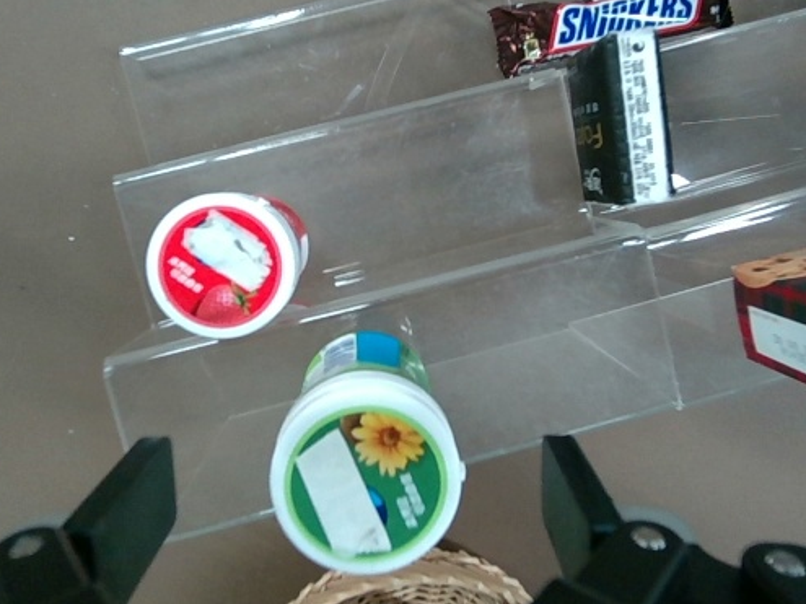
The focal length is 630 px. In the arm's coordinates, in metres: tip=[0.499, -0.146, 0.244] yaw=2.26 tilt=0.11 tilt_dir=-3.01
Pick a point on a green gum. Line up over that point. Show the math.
Green gum: pixel (367, 466)
Spot straight below the gripper: (361, 416)
Error right in the image ~ 0.001 m
Error up in the image ~ -0.014 m
Image right, in the arm's axes = (cos(yaw), sin(yaw)) = (cos(2.26), sin(2.26)) = (-0.636, 0.772)
Image up, in the arm's axes = (-sin(yaw), cos(yaw)) = (-0.772, -0.636)
Move = error right * image right + error up * image up = 0.001 * (-0.636, 0.772) + (-0.014) * (-0.772, -0.636) = (0.010, 0.010) m
Target = tip + move = (0.499, -0.146) + (0.010, 0.010) = (0.509, -0.136) m
Length of the move = sqrt(0.010**2 + 0.010**2) = 0.014 m
Already lined up (within 0.02 m)? 0.014 < 0.02, so yes
